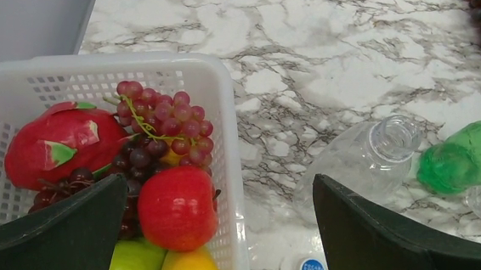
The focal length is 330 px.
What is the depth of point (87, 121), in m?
0.329
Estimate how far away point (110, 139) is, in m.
0.345
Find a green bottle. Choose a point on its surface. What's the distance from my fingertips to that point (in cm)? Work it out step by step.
Where the fingertips would meet: pixel (218, 182), depth ≈ 14.9 cm
Green bottle: pixel (466, 161), depth ≈ 32.9 cm
Forward = object depth - fingertip depth = 32.9 - 14.9 = 18.0 cm
Right of the fingertips ≈ 24.1 cm
Down from the fingertips ≈ 0.2 cm
Distance = √(forward² + right² + down²) = √(18.0² + 24.1² + 0.2²) = 30.1 cm
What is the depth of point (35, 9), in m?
0.426
